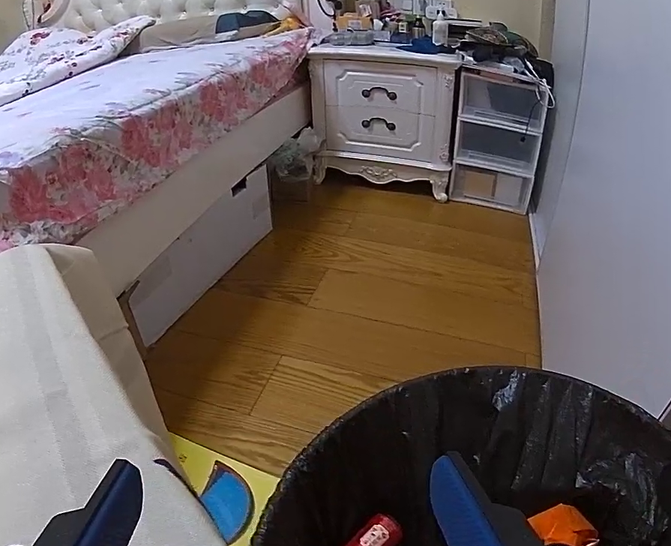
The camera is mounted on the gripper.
Prompt: Kindly provide the distance between the white nightstand at (384, 114) and the bed at (40, 166). Use feet.
Response: 4.1 feet.

Prompt: I'm trying to figure out if the bed at (40, 166) or the white nightstand at (384, 114) is closer to the camera. Which?
Response: The bed.

Prompt: delta depth the wooden floor at (354, 294) vs the surface at (509, 471) in feet?
Response: 3.3 feet.

Prompt: Is the surface at (465, 213) less than 4 feet from the camera? Answer yes or no.
Response: No.

Prompt: How far does the camera sit from the surface at (24, 541) in feet?
Response: 0.4 feet.

